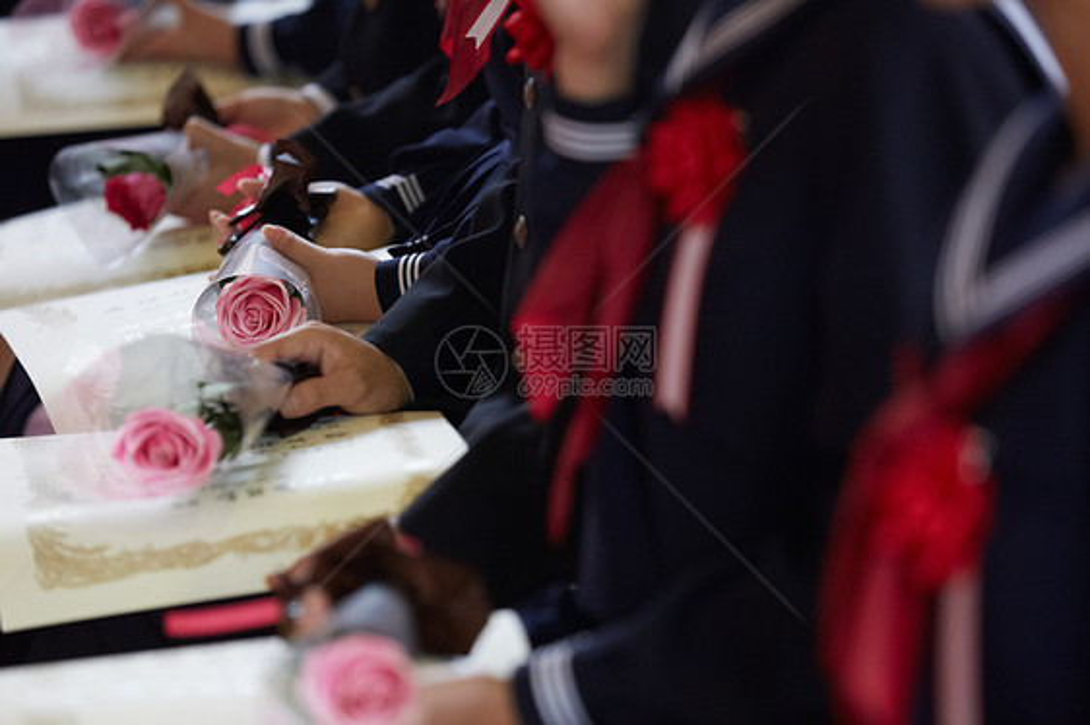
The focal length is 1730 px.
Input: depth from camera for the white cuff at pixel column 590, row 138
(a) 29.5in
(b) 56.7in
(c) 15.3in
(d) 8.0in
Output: (b) 56.7in
